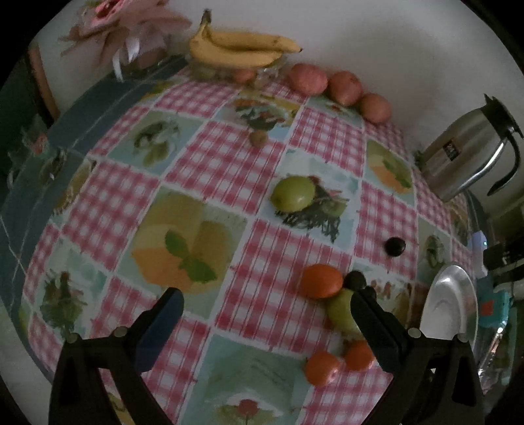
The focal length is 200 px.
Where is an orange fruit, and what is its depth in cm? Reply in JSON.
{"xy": [321, 280], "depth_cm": 17.4}
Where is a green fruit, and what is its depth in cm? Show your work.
Pixel: (293, 194)
Opposite edges: (285, 178), (301, 209)
Apparent size = √((301 - 285)² + (209 - 178)²) = 35 px
Real size ≈ 3.7 cm
Depth = focal length × real size / apparent size = 200 × 3.7 / 35 = 21.1 cm
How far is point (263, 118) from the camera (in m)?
0.279
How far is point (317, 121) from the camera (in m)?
0.299
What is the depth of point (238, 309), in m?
0.184
